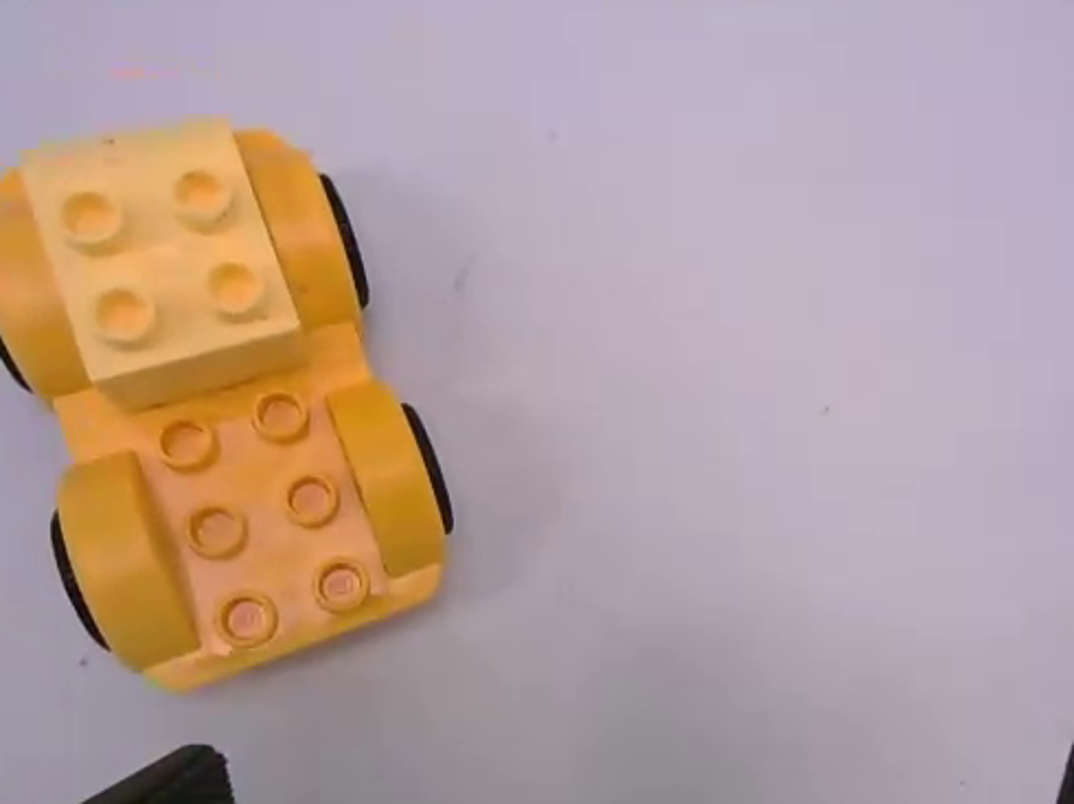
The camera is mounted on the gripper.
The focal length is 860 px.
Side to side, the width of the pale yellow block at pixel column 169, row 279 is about 3 cm.
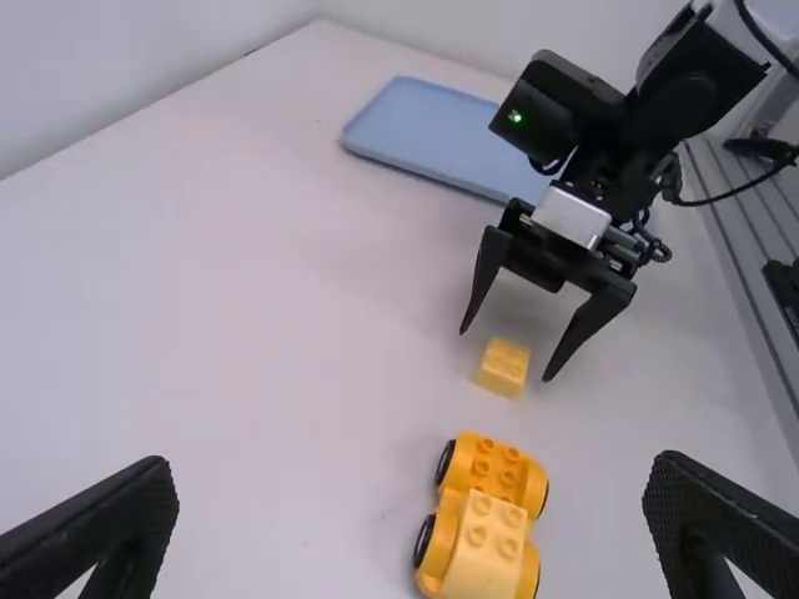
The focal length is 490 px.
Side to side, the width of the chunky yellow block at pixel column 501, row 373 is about 3 cm.
